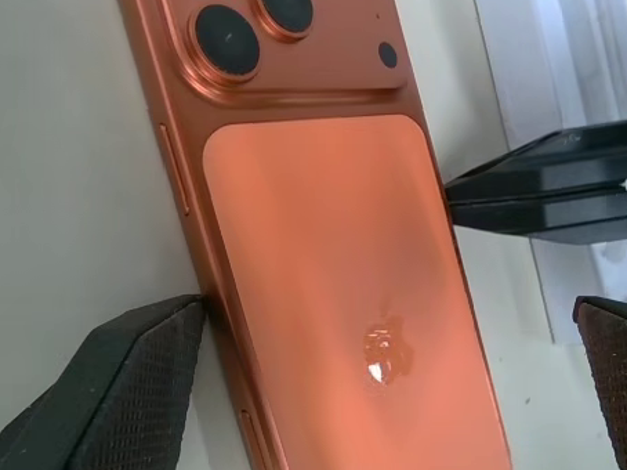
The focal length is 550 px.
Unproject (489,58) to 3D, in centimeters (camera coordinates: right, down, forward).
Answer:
(6.5, -6.5, 20.0)

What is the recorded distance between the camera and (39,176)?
9.3 centimetres

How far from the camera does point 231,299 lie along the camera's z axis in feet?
0.31

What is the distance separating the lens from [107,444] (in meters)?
0.06

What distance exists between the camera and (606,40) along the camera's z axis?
10.28 inches

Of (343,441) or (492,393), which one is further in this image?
(492,393)

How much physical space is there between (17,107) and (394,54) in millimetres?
85

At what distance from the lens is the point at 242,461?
0.10m

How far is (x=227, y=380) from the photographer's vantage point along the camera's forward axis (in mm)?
102

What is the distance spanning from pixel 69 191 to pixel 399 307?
0.07m

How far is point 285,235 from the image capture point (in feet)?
0.34

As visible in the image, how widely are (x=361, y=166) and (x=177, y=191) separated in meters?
0.04

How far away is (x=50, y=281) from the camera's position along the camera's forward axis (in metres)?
0.09

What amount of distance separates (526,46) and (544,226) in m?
0.09

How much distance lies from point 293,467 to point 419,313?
47 mm

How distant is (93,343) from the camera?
0.07m

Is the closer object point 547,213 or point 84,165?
point 84,165

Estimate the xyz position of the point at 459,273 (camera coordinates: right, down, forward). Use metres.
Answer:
(0.038, 0.010, 0.139)

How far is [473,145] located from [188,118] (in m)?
0.12

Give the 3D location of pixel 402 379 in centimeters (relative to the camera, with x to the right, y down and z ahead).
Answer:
(1.9, 3.1, 11.6)

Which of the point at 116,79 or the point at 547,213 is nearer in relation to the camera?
the point at 116,79
